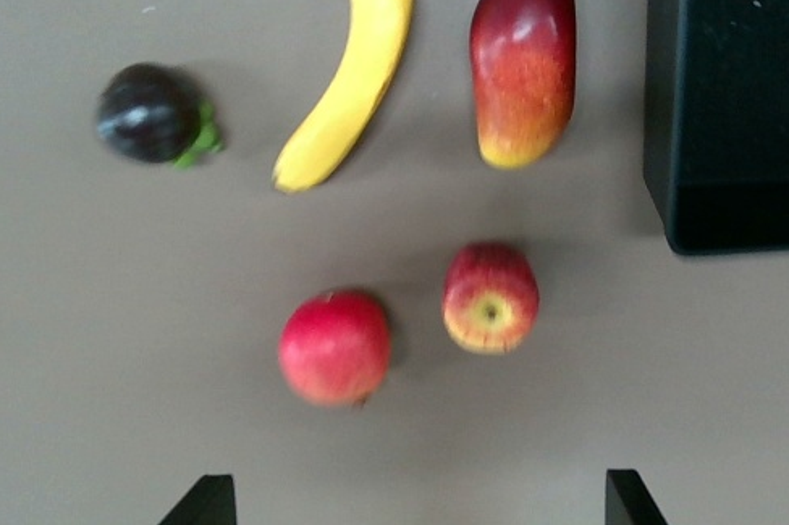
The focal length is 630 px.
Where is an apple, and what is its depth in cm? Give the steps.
Pixel: (489, 302)
Endpoints: (490, 243), (490, 352)
Size in the image = 352 - 243 = 109 px
Physical size ~ 7.5 cm
Distance from the camera = focal length * physical size / size in the image = 630 * 7.5 / 109 = 43.3 cm
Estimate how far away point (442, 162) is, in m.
0.432
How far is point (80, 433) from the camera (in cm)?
53.3
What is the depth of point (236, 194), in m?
0.444
